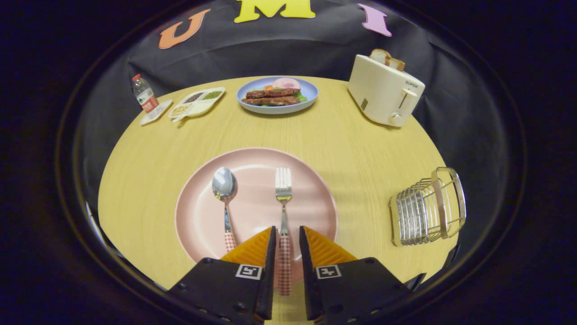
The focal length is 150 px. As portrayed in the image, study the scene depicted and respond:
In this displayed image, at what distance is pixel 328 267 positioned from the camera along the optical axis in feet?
0.20

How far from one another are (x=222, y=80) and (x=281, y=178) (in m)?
0.63

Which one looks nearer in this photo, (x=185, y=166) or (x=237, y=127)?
(x=185, y=166)

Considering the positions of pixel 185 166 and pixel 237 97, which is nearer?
pixel 185 166

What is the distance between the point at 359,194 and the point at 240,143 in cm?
21.6

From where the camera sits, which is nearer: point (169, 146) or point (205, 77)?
point (169, 146)

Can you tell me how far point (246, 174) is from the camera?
19.7 cm

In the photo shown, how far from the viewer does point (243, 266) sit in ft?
0.20

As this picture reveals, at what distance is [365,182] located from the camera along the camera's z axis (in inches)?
8.18

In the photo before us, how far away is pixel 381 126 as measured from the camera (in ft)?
1.00

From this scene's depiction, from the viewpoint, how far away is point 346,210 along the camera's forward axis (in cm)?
17.9

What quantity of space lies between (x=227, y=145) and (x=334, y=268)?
0.25m

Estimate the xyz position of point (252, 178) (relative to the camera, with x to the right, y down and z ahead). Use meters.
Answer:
(-0.055, 0.018, 0.195)

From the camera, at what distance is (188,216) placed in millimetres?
142

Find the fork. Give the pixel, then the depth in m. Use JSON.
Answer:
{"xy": [283, 212], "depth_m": 0.168}

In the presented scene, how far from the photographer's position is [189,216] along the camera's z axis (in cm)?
14.3

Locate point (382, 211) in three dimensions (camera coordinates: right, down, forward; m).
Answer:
(0.134, 0.077, 0.178)

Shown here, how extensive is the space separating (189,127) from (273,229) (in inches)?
12.15
